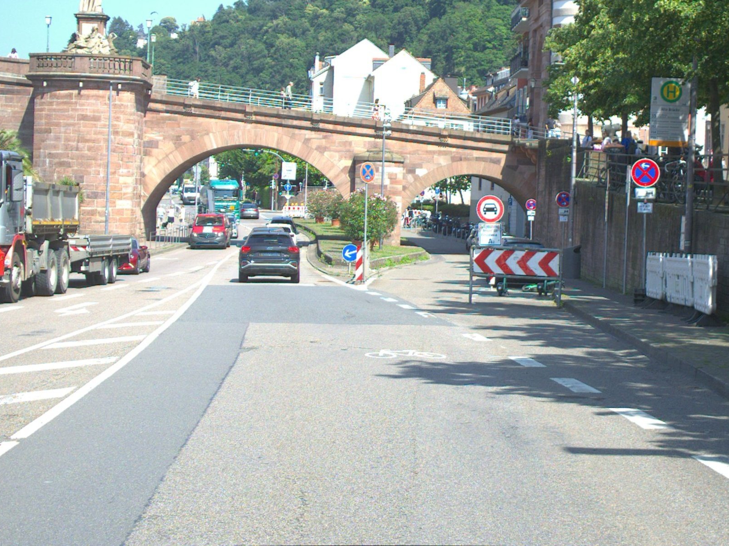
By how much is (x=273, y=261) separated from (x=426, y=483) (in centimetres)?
3547

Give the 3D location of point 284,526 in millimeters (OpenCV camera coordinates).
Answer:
(-404, 1275, 7905)

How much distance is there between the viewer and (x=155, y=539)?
756cm

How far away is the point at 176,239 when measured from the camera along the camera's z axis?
79319mm

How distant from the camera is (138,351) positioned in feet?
59.6

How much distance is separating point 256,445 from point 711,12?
1609 cm

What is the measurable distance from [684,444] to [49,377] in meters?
6.88

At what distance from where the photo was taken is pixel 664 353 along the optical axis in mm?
19383

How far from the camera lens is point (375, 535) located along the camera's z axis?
25.2ft

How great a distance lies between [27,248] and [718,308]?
14.3 m

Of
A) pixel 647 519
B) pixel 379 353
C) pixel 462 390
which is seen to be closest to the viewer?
pixel 647 519

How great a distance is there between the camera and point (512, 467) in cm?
985

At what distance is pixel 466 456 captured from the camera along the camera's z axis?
33.7ft

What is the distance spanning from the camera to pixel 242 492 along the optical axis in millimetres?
8922

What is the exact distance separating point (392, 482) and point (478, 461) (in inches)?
41.9

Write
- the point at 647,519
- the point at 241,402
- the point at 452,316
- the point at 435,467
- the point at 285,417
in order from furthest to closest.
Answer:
the point at 452,316
the point at 241,402
the point at 285,417
the point at 435,467
the point at 647,519

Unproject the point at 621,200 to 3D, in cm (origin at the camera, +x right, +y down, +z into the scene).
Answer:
(695, -194, 4229)

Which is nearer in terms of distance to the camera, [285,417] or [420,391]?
[285,417]

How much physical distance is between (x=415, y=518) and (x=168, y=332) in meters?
13.7

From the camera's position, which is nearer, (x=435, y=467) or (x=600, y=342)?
(x=435, y=467)

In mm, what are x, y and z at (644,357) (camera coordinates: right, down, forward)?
(3342, 1003, 18675)

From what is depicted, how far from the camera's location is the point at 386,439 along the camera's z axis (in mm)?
11039
